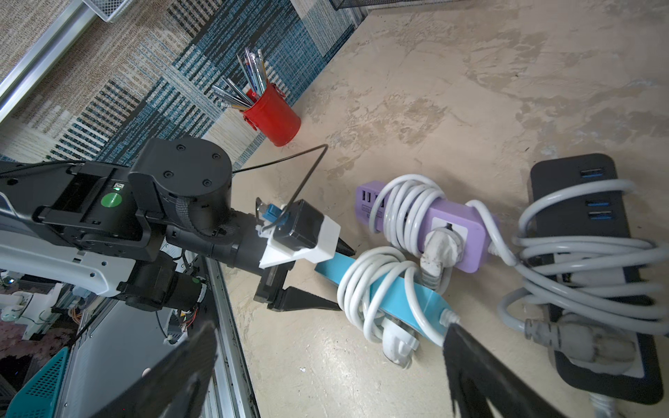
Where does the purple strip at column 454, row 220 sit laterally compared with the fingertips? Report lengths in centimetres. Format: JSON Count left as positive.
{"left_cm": -11.5}
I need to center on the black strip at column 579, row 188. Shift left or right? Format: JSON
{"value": "right"}
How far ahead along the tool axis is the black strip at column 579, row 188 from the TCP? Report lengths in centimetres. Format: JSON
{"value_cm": 10.0}
